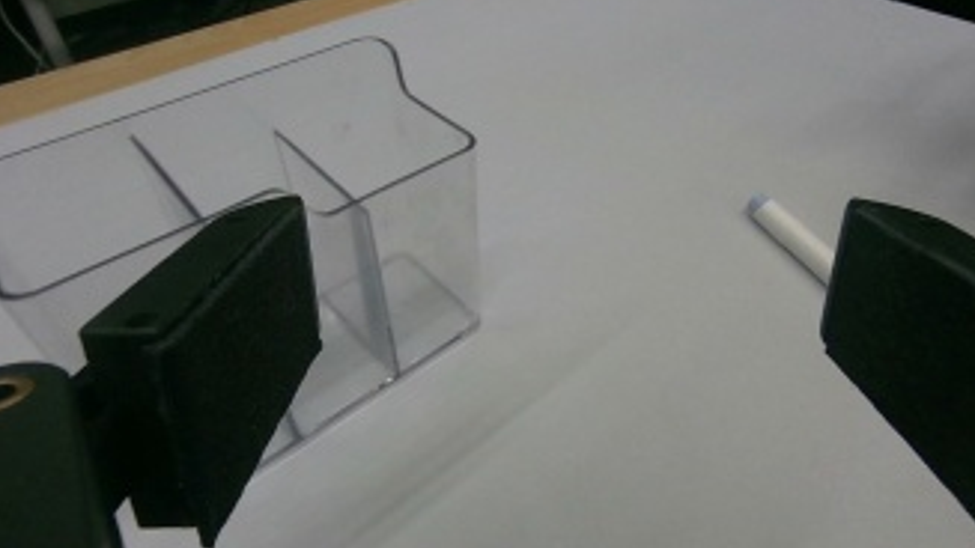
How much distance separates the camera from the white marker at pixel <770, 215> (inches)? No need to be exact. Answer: 12 inches.
